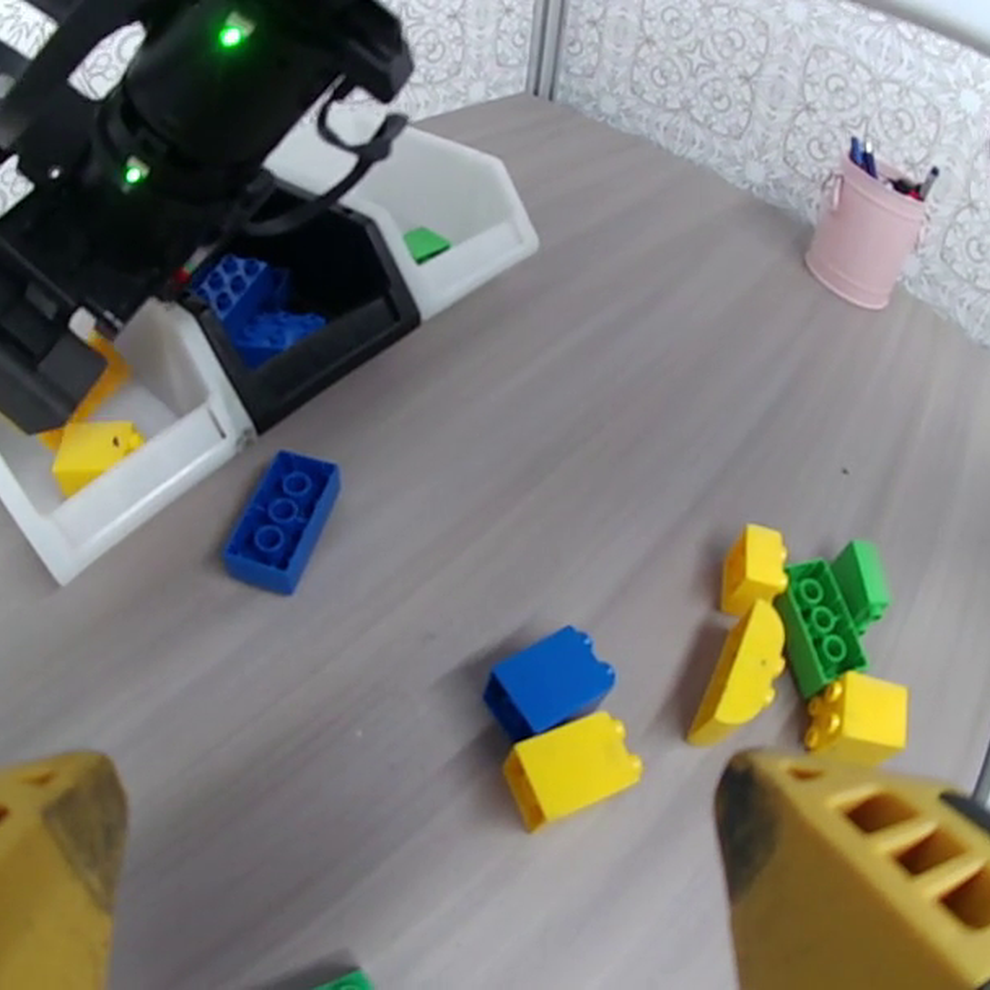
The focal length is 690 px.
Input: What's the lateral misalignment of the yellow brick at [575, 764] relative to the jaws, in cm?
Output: 6.1 cm right.
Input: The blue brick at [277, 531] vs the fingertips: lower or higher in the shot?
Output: Higher.
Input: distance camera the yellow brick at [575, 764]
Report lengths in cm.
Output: 22.5 cm.
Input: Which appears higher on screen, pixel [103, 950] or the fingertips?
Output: The fingertips.
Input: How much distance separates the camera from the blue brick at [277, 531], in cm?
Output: 30.0 cm.
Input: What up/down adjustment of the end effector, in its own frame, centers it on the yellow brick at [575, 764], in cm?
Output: 11.1 cm down.
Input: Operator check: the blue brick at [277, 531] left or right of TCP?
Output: Left.
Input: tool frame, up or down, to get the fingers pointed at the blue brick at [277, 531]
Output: Down.
